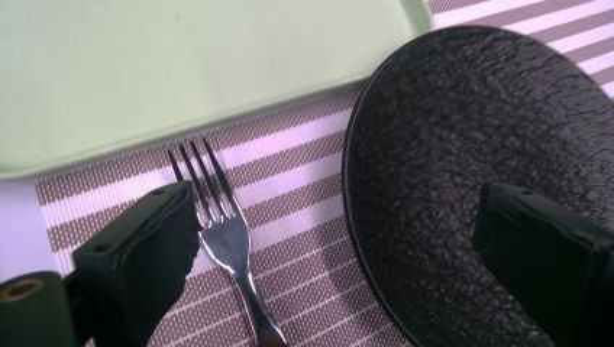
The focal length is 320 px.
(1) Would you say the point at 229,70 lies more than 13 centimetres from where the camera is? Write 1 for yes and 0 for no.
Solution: 1
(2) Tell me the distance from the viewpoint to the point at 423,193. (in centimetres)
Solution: It's 17.5 centimetres away.
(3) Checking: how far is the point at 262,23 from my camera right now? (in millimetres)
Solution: Maybe 188 millimetres.
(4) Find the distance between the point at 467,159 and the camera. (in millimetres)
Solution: Roughly 188 millimetres from the viewpoint.
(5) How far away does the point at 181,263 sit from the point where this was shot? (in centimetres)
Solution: The camera is 8.4 centimetres from the point at 181,263.
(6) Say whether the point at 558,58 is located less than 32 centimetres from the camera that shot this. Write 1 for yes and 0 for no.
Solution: 1
